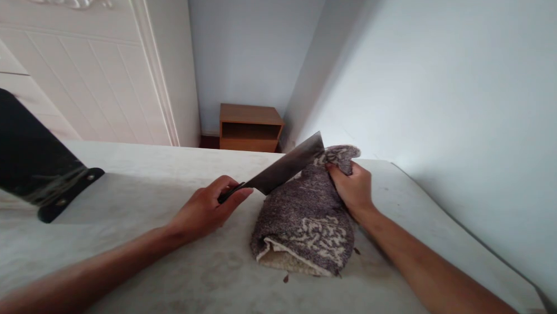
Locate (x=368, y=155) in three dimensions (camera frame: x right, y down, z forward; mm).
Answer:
(326, -6, 661)

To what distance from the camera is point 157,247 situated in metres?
0.195

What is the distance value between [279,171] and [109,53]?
0.848m

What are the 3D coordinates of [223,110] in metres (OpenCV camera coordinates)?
(-0.442, -0.497, 1.349)

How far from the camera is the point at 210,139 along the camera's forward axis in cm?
171.4

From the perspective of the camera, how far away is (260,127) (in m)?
1.316

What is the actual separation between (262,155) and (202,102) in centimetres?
130.9

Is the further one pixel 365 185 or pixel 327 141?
pixel 327 141

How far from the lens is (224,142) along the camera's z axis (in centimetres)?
135.9

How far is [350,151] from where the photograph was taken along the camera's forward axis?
0.339m

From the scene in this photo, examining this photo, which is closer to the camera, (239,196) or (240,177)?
(239,196)

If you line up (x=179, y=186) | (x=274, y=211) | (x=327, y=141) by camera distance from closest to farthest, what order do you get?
1. (x=274, y=211)
2. (x=179, y=186)
3. (x=327, y=141)

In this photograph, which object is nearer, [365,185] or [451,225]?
[365,185]

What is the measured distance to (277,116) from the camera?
1428mm

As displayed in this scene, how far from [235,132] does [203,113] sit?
0.486m

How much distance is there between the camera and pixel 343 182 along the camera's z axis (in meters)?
0.315

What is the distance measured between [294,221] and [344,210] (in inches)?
4.63

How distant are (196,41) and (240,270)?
153.3cm

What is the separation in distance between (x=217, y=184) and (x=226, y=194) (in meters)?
0.035

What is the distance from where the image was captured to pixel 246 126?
4.214 feet

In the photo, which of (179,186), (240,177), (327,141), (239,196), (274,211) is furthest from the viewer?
(327,141)

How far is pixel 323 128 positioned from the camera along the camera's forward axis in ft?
3.105

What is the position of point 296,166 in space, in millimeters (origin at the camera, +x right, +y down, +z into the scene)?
(35, 26, 356)
